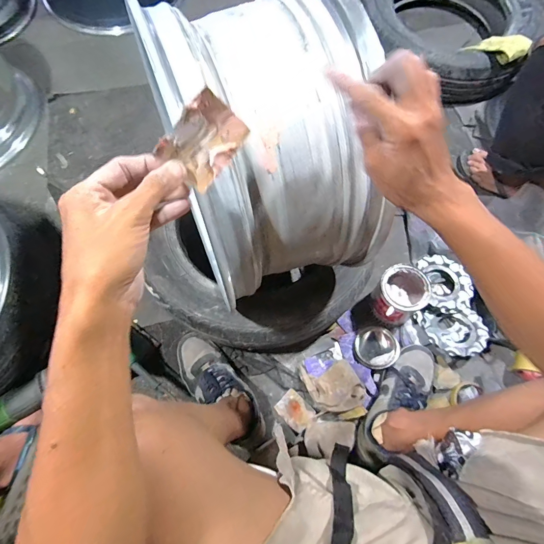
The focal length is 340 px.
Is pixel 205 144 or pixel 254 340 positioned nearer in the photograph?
pixel 205 144

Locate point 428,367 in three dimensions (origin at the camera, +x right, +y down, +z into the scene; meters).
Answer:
(0.336, 0.204, 0.721)

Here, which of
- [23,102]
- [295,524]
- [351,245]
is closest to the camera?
[295,524]

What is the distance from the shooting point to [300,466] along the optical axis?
0.469 m

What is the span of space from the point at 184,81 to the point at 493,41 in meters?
0.932

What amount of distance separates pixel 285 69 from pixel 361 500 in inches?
20.69

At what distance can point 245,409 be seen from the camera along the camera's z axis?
644 mm

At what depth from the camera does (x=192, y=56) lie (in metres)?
0.350

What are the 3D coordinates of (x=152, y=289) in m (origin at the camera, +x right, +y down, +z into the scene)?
(-0.234, 0.035, 0.662)

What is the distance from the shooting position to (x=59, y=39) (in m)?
1.087

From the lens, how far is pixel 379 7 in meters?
0.972

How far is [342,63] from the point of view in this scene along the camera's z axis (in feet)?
1.215

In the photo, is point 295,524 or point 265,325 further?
point 265,325

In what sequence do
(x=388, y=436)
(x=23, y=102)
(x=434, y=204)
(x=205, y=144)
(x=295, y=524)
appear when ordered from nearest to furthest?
(x=205, y=144) → (x=434, y=204) → (x=295, y=524) → (x=388, y=436) → (x=23, y=102)

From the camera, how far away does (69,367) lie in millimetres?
216

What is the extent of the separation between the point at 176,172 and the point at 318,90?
0.694 ft

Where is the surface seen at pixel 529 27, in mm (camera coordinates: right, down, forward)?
(711, -676, 930)

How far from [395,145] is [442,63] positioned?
33.45 inches

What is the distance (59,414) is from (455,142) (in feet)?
3.745

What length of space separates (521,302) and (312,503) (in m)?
0.326

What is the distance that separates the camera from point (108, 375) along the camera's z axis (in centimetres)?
23.8

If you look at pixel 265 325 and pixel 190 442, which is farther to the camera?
pixel 265 325

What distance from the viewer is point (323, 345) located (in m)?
0.779
